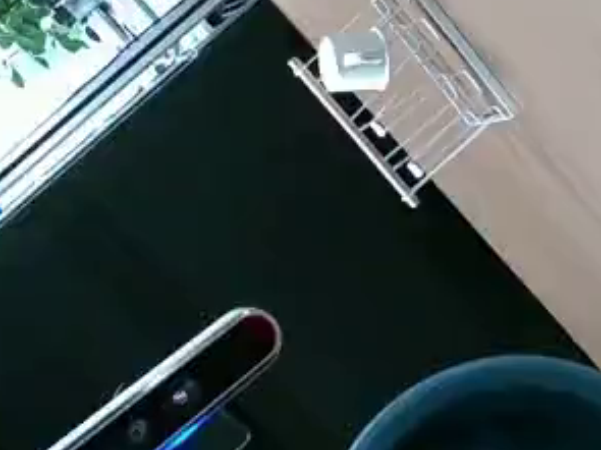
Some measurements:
Determine the physical width of the white cup. Give it in centimeters. Just the number. -> 8.6
